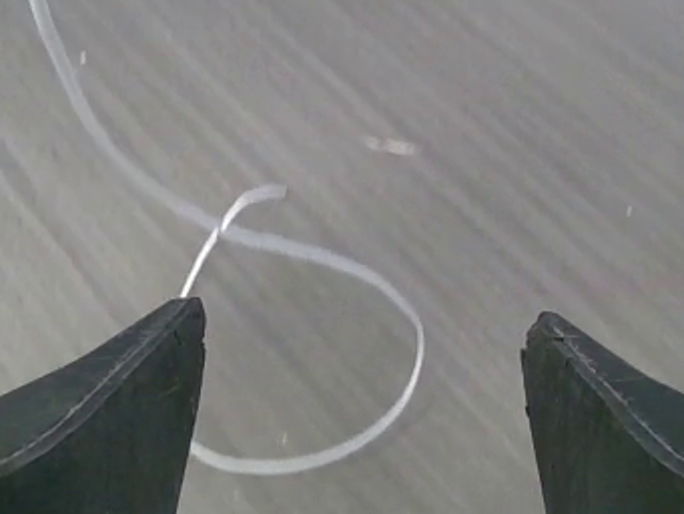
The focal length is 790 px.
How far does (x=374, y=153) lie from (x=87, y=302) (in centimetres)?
14.2

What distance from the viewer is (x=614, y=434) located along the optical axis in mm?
94

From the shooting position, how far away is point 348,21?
409 mm

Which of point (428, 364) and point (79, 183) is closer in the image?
point (428, 364)

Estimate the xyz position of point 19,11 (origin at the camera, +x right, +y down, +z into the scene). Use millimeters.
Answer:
(-166, -127, 406)

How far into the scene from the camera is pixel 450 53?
400 millimetres

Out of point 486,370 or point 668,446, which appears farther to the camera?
point 486,370

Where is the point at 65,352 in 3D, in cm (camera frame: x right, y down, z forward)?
(-10.7, 3.7, 31.0)

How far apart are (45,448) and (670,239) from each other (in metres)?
0.318

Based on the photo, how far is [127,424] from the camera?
0.108 meters

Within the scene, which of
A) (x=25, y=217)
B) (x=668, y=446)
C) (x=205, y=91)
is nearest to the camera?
(x=668, y=446)

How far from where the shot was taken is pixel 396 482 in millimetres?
287

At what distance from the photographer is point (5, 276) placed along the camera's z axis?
1.071 feet

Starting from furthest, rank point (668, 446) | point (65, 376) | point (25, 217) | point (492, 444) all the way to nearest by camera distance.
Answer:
1. point (25, 217)
2. point (492, 444)
3. point (65, 376)
4. point (668, 446)

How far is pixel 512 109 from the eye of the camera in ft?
1.252

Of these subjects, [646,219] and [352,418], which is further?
[646,219]

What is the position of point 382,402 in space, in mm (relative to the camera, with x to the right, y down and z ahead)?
(16, 56, 303)

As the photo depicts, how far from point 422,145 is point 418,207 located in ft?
0.118

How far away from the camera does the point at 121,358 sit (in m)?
0.114

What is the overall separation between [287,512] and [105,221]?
0.481ft

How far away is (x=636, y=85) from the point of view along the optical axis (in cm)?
39.3

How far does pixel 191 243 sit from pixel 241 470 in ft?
0.327

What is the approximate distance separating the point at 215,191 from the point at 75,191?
61 mm
